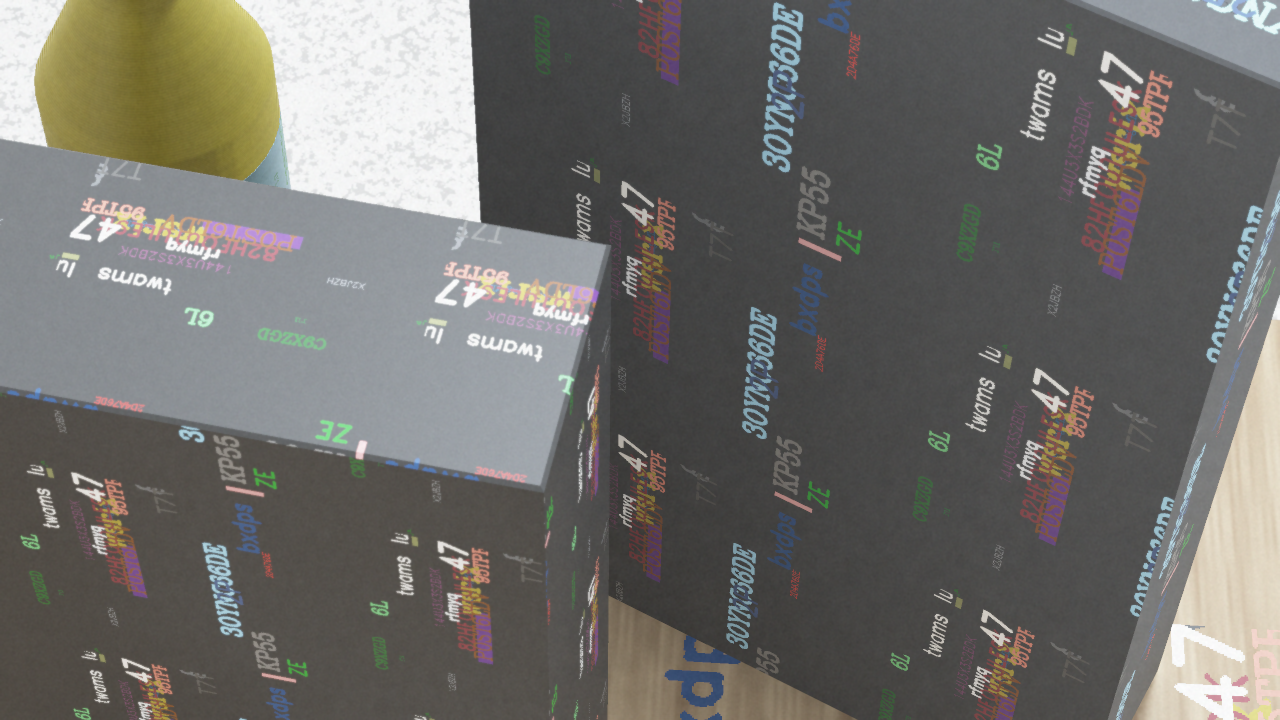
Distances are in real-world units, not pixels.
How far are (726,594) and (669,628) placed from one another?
0.036m

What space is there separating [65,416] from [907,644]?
307 mm

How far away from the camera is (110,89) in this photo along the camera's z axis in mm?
726

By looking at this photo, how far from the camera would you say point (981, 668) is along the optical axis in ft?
2.431

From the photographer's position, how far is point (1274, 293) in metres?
0.649

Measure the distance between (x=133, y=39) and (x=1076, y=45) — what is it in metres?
0.268

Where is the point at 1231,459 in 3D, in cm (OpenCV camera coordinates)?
(17.3, 2.9, 84.8)

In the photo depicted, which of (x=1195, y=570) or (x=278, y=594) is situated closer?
(x=278, y=594)

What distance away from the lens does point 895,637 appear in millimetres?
752

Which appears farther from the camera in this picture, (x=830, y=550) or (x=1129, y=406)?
(x=830, y=550)

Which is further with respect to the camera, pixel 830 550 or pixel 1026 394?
pixel 830 550

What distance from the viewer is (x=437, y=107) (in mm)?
1829

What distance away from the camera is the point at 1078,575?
68.6 centimetres

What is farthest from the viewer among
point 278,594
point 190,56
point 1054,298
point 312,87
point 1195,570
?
point 312,87

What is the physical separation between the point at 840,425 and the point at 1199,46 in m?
0.180

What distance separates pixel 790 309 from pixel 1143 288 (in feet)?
0.325

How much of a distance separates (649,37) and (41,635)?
178 mm

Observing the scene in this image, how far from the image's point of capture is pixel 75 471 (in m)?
0.517

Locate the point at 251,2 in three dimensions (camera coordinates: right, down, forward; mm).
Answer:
(-252, -232, 1878)

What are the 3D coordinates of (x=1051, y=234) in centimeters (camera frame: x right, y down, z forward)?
(8.5, -2.6, 59.7)

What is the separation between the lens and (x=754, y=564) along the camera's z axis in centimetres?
76.2

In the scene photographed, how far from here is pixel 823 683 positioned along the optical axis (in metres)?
0.790

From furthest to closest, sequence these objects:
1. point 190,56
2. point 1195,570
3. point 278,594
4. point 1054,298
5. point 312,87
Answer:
1. point 312,87
2. point 1195,570
3. point 190,56
4. point 1054,298
5. point 278,594
